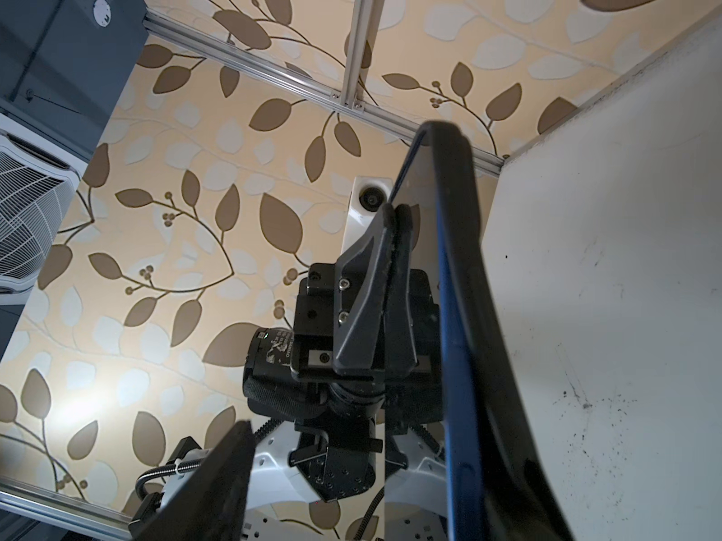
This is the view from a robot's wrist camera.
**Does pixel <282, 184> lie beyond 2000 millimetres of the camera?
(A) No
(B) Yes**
A

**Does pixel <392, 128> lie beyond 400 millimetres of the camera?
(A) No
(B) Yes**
B

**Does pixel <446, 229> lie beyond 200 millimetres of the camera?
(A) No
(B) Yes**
A

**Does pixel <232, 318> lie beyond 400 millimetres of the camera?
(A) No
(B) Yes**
B

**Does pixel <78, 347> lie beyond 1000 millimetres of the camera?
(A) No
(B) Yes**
A

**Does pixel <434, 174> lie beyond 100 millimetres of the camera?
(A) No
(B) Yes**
A

